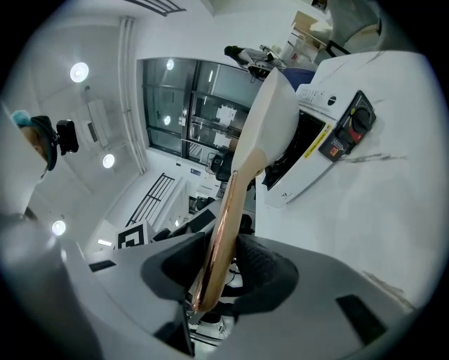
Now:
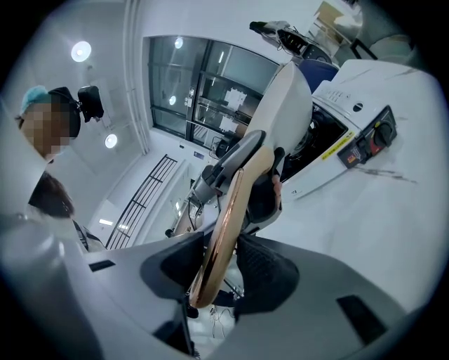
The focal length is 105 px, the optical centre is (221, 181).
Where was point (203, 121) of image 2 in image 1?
[197, 139]
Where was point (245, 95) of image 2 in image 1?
[235, 111]
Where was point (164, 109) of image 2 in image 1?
[159, 129]
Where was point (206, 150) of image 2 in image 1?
[202, 167]
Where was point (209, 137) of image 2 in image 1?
[204, 153]
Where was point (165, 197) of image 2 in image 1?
[164, 216]
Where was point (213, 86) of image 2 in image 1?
[205, 105]
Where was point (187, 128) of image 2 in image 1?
[183, 146]
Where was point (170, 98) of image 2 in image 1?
[165, 118]
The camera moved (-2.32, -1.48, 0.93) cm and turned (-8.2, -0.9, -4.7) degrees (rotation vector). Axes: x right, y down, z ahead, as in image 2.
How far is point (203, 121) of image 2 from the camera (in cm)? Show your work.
Same point in image 1: (197, 139)
Lens distortion: small
With the camera's turn undone = (197, 139) rotated by (8.2, 0.9, 4.7) degrees = (201, 119)
Disparity in x = 201 - 203 = -2 px, too small to triangulate
Depth ≈ 332.6 cm
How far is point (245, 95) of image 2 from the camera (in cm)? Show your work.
Same point in image 1: (235, 111)
Lens distortion: too large to triangulate
Depth ≈ 232.8 cm
